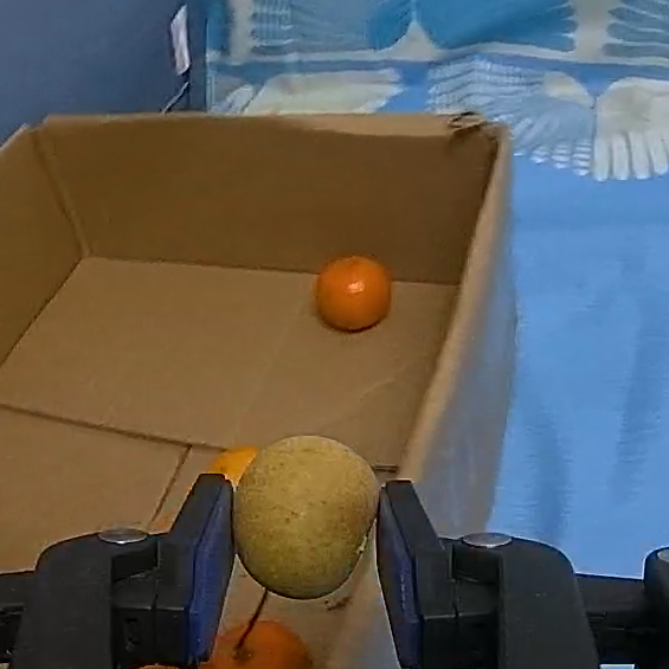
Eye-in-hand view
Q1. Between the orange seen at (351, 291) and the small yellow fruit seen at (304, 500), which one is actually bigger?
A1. the orange

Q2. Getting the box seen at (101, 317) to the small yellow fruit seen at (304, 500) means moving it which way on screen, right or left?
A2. right

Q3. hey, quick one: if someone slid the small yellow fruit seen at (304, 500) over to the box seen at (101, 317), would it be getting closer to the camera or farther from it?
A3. farther

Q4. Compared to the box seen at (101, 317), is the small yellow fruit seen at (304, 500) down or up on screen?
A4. down

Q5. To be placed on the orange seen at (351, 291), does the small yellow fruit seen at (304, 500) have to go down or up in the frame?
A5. up

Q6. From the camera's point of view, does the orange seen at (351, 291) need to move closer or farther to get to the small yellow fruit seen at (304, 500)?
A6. closer

